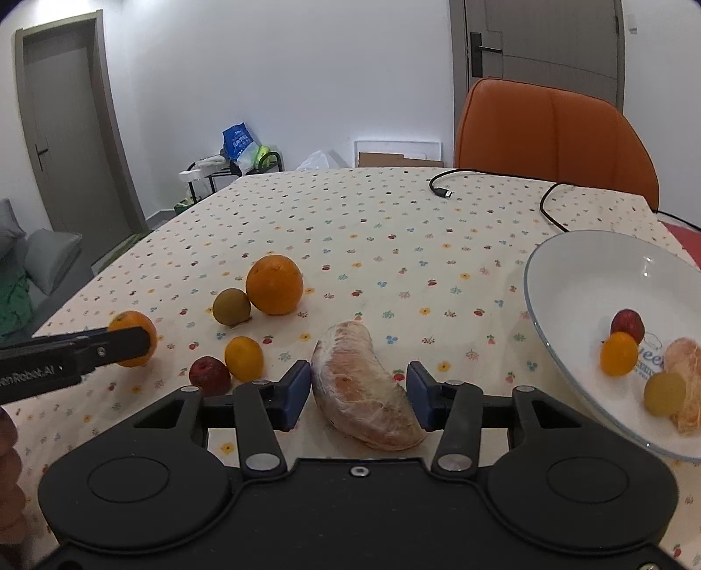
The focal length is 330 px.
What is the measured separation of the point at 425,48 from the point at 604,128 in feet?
3.674

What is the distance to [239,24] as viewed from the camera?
1299 mm

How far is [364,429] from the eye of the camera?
0.113 m

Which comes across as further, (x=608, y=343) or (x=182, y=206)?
(x=182, y=206)

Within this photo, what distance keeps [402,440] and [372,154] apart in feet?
5.366

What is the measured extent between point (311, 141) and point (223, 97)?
2.182 feet

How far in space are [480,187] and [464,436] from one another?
0.389 metres

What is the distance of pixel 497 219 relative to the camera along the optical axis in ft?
1.037

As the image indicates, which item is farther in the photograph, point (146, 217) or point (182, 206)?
point (146, 217)

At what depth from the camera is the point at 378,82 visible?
1.384m

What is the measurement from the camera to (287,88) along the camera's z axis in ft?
4.953

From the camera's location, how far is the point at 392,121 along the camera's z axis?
149.0 centimetres

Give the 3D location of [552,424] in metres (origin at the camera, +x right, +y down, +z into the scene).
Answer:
(0.051, 0.036, 0.071)

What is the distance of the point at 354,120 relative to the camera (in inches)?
60.61

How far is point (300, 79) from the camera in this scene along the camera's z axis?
1.462 metres

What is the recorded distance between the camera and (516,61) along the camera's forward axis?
1099 millimetres

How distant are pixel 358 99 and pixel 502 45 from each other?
0.779 metres

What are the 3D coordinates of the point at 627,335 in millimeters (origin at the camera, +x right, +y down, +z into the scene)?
(151, 25, 138)

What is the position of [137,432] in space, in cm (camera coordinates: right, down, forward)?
(-5.0, 3.2, 5.6)

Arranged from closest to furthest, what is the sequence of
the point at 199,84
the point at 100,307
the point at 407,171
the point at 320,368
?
the point at 320,368 → the point at 100,307 → the point at 407,171 → the point at 199,84

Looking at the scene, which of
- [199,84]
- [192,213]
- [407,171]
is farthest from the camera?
[199,84]

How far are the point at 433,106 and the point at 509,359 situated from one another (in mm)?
1556

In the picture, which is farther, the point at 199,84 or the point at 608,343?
the point at 199,84
